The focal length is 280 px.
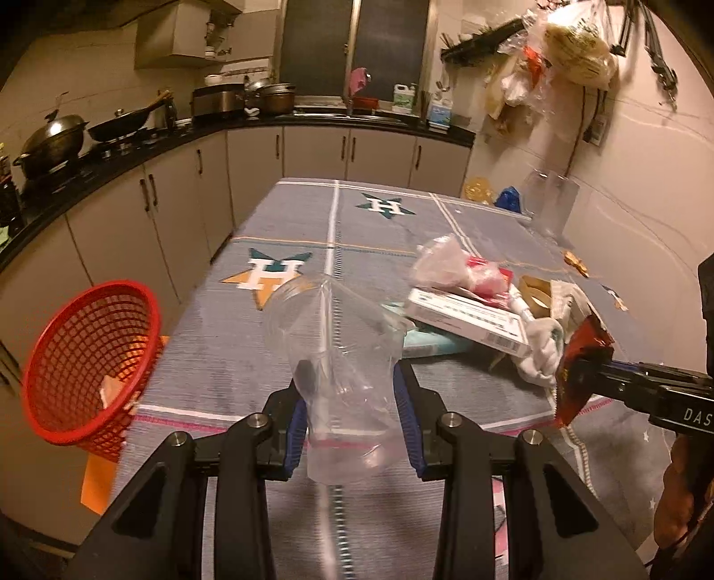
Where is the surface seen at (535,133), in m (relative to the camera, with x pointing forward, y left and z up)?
(0.734, -0.690, 0.622)

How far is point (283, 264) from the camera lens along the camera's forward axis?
29.7 centimetres

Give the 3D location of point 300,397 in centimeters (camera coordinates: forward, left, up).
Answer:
(9.3, 2.0, -3.7)

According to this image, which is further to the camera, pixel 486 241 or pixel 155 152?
pixel 155 152

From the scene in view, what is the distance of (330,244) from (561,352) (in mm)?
292

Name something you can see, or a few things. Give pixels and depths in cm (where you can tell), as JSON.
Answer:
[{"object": "white box", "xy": [469, 317], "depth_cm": 20.9}, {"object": "clear plastic cup", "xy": [330, 339]}, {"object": "tall clear container", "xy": [551, 201]}, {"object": "red mesh basket", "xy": [89, 353]}, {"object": "wrapper", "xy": [585, 344], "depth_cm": 11.5}, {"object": "grey tablecloth", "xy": [286, 214], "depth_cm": 39.5}]

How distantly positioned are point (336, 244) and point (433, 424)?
292 millimetres

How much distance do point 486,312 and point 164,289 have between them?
117.3 centimetres

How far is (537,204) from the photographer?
1.533ft

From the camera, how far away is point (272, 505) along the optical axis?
4.65 inches

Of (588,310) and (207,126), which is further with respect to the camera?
(207,126)

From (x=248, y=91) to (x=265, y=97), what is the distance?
132mm

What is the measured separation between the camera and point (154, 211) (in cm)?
80.4

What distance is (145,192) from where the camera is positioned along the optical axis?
722mm

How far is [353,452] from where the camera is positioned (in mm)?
110

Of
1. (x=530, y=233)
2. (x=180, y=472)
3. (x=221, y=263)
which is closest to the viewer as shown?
(x=180, y=472)

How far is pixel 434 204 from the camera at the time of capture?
51.3cm

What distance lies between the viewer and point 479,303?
0.790 feet
